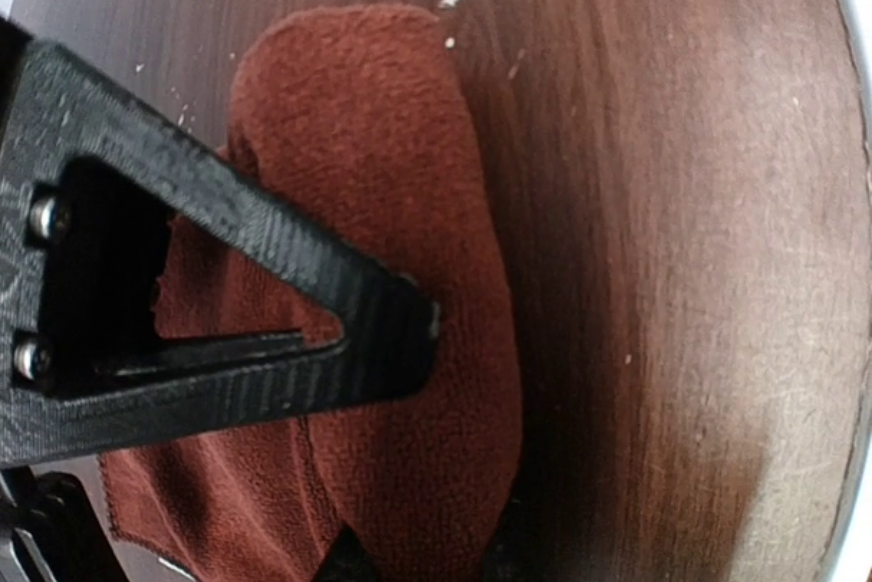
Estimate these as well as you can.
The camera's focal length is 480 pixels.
What lateral and vertical jog brings the TCP onto the line toward the rust-brown terry towel at column 349, row 118? Report lengths in millimetres.
Answer: left by 13 mm, then up by 77 mm
Need depth of the rust-brown terry towel at column 349, row 118 from the camera. Report lengths in millimetres.
Answer: 76 mm
